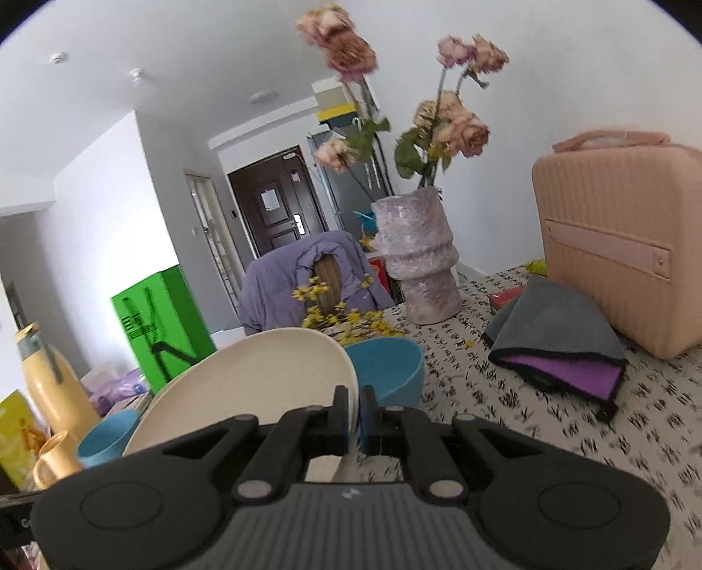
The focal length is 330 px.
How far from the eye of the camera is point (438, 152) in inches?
17.08

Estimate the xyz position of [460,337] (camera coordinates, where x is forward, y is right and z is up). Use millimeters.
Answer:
(503, 172, -33)

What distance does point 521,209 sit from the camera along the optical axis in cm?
76.5

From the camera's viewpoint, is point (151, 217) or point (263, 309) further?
point (151, 217)

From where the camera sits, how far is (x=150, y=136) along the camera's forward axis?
2.393 m

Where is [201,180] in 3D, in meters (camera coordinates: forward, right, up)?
(3.557, -1.910, 1.717)

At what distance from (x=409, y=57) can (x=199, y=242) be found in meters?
2.854

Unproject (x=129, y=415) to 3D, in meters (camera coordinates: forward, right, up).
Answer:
(0.461, -0.396, -0.176)

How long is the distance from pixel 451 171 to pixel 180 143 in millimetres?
3391

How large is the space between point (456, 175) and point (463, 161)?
0.142 meters

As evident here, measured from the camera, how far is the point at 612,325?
32.8cm

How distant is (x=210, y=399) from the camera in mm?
208

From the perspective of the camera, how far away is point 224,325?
129.26 inches

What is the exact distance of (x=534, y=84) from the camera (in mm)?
462

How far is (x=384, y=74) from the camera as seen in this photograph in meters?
1.439

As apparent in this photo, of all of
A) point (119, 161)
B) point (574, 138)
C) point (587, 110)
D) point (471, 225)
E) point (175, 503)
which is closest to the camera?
point (175, 503)

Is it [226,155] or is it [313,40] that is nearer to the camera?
[313,40]

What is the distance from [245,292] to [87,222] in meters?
2.663

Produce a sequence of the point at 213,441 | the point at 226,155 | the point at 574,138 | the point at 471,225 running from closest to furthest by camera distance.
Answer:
the point at 213,441
the point at 574,138
the point at 471,225
the point at 226,155

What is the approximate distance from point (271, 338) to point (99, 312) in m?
3.615

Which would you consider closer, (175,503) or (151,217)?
(175,503)

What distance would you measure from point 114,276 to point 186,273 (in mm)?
831

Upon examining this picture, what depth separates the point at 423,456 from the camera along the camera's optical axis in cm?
6.8
